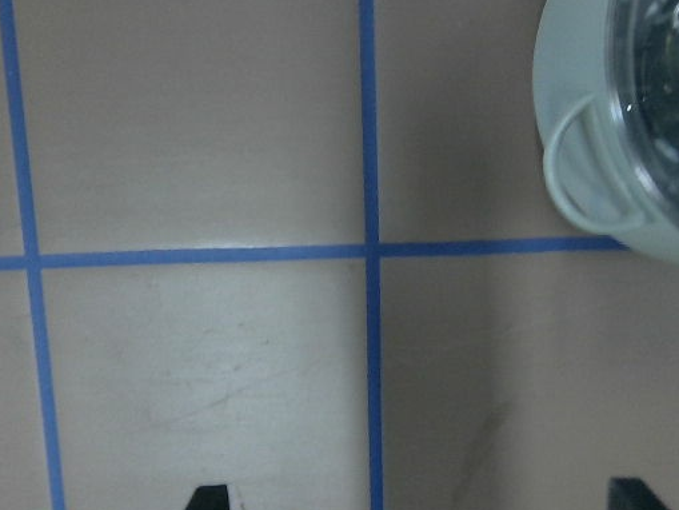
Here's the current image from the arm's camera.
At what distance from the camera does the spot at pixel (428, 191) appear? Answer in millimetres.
About 434 mm
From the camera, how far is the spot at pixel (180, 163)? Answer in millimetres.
About 433 mm
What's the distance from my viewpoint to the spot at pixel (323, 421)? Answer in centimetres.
About 45.8 cm
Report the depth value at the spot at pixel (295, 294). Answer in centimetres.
About 44.5 cm
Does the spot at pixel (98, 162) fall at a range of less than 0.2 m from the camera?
No
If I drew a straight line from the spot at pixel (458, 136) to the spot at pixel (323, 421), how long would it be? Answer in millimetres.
About 229 mm
